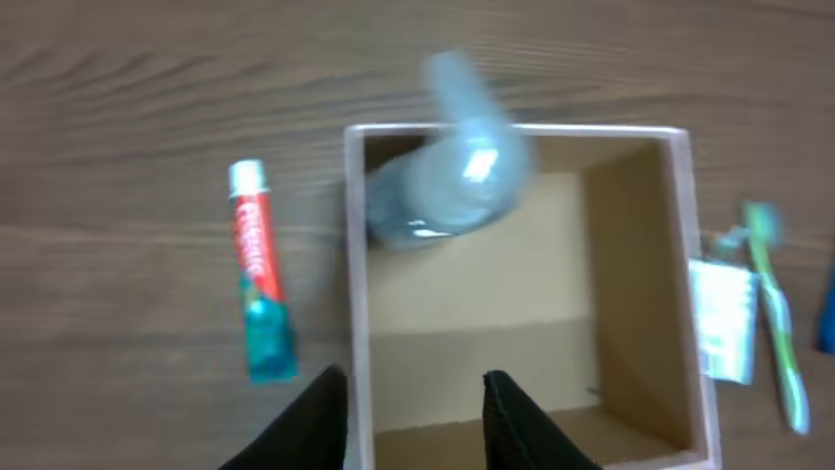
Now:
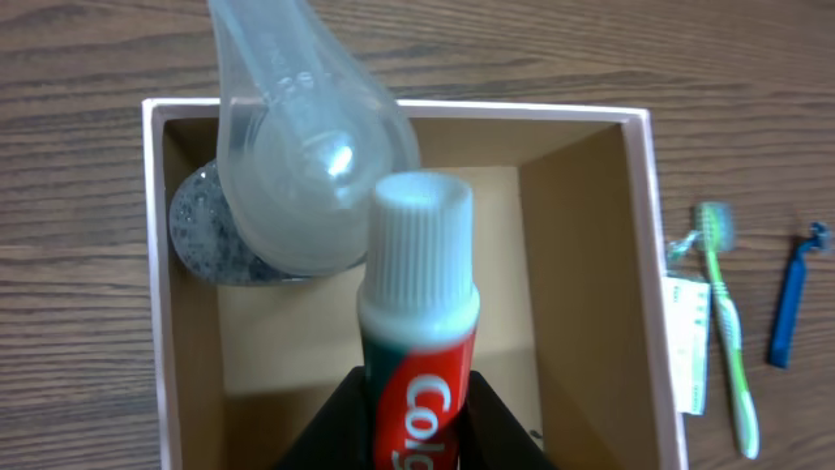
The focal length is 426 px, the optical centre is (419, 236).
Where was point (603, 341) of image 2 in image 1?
[649, 304]
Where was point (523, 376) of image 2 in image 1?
[585, 340]
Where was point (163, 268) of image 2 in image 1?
[364, 230]
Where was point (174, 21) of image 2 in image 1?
[331, 70]
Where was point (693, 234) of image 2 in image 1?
[739, 230]
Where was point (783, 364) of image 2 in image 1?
[832, 351]
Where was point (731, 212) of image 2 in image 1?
[776, 213]
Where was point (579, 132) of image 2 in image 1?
[630, 145]
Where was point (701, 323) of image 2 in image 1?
[747, 306]
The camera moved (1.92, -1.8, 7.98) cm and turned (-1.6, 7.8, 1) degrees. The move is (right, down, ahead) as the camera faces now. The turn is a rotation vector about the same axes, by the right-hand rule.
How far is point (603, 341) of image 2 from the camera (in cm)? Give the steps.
In image 1: (649, 304)
Lens distortion: small
With the camera's turn undone = (649, 304) rotated by (1.6, -7.8, -1) degrees = (579, 285)
Parallax in y = 285 - 341 = -56 px
Pixels from centre = 285 - 236 = 49 px
Depth = (focal length · move down - pixels from centre · move ahead) / parallax = (426 · (-1.8) - 49 · 7.98) / (-56) = (-766.8 - 391.02) / (-56) = -1157.82 / (-56) = 20.7 cm
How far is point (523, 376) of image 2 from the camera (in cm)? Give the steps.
In image 1: (585, 340)
Lens distortion: small
With the camera's turn undone = (585, 340) rotated by (1.6, -7.8, -1) degrees = (522, 321)
Parallax in y = 321 - 376 = -55 px
Pixels from centre = 321 - 236 = 85 px
Depth = (focal length · move down - pixels from centre · move ahead) / parallax = (426 · (-1.8) - 85 · 7.98) / (-55) = (-766.8 - 678.3) / (-55) = -1445.1 / (-55) = 26.3 cm
